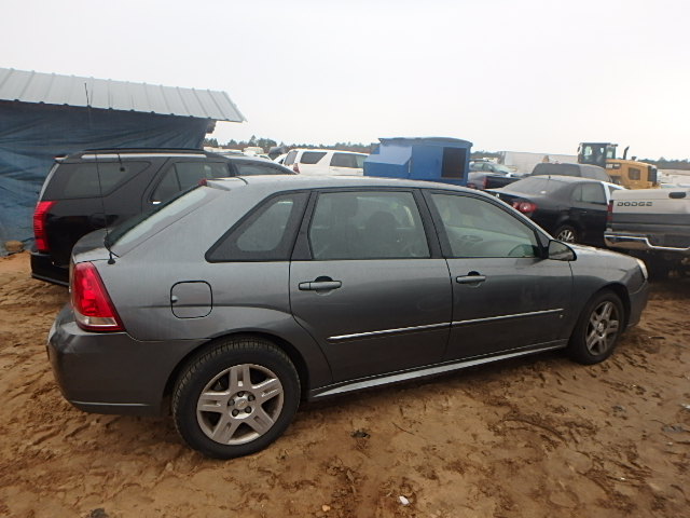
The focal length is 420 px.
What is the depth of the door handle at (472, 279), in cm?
262.5
